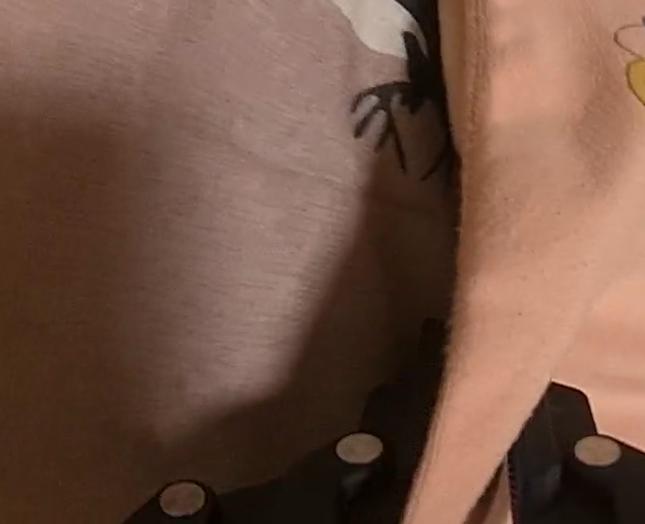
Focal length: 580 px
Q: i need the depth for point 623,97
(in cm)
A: 10.5 centimetres
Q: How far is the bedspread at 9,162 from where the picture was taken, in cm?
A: 9.4 centimetres
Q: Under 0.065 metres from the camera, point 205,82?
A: no
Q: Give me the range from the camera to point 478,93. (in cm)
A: 10.7 centimetres
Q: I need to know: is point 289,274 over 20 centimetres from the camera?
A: no
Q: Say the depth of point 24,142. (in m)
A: 0.095 metres
